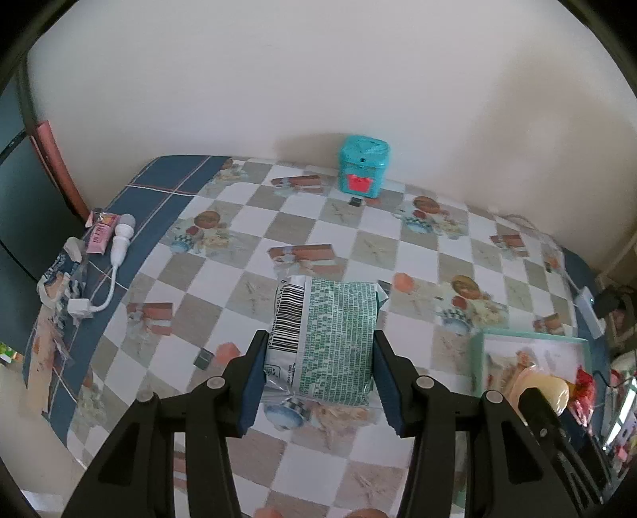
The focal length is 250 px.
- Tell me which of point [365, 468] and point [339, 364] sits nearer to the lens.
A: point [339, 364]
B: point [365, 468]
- A
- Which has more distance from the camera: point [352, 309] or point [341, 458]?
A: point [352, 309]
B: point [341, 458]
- B
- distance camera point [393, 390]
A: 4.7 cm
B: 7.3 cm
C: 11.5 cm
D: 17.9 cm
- B
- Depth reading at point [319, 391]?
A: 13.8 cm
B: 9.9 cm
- B
